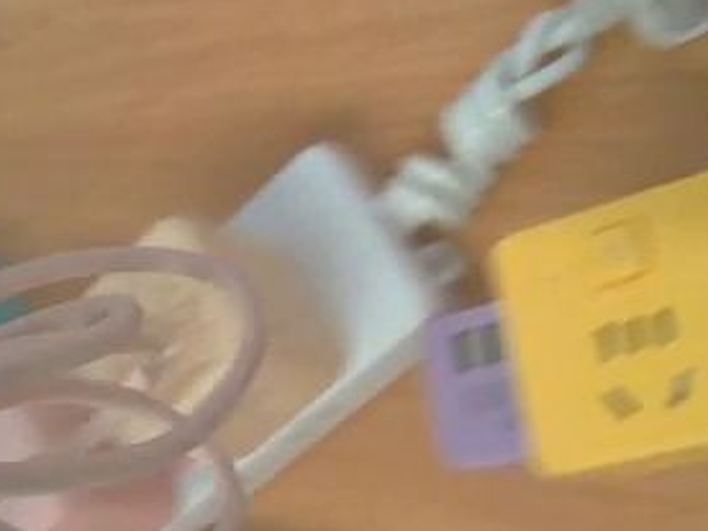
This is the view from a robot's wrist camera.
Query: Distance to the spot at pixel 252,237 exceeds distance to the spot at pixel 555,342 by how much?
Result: It's 12.1 cm deeper.
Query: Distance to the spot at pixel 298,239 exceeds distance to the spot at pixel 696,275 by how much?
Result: It's 12.3 cm deeper.
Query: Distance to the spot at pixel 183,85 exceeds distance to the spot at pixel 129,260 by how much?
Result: It's 14.2 cm deeper.
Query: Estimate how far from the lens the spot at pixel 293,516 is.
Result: Looks like 36.0 cm.
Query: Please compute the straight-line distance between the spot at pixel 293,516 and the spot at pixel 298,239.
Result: Just about 10.1 cm.
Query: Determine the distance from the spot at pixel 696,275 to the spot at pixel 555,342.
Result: I'd say 3.4 cm.
